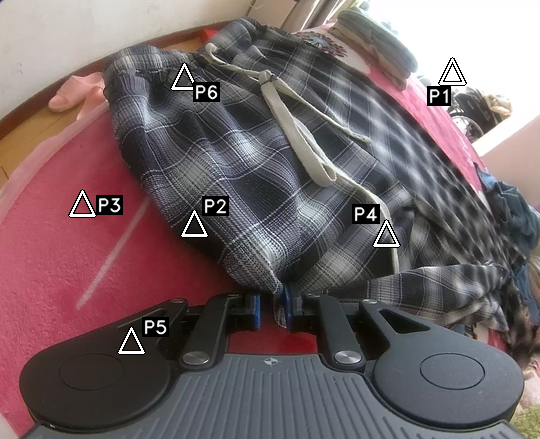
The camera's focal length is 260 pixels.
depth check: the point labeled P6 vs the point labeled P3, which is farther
the point labeled P6
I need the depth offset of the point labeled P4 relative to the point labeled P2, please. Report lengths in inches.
2.4 in
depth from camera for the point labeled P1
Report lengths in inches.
60.8 in
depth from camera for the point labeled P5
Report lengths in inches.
2.4 in
